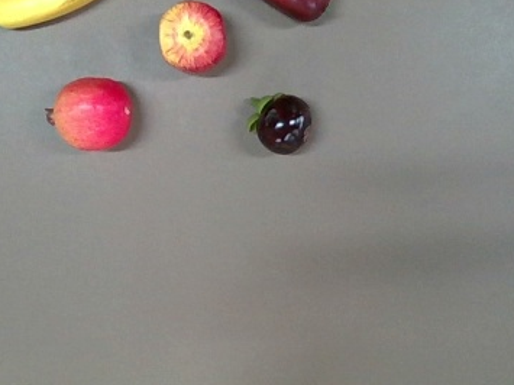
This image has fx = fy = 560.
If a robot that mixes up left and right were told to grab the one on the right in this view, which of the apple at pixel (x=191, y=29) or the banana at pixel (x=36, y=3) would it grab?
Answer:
the banana
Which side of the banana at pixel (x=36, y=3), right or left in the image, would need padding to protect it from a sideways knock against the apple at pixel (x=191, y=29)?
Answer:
right
